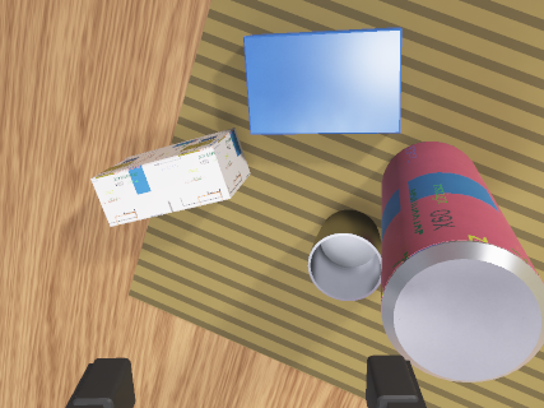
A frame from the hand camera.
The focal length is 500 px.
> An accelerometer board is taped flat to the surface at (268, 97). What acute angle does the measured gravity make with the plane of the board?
90 degrees
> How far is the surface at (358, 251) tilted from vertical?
90 degrees
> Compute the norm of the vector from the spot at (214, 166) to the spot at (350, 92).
80 mm
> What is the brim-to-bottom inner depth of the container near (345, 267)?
33 mm
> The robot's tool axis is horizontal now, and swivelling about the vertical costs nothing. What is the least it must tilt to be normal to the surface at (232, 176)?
0 degrees
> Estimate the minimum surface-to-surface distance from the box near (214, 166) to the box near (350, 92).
15 mm
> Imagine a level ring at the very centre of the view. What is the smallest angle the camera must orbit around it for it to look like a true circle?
25 degrees
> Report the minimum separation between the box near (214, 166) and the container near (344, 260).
52 mm
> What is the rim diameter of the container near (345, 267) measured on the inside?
38 mm
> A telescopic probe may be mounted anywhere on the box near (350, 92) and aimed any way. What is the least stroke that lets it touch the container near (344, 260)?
50 mm
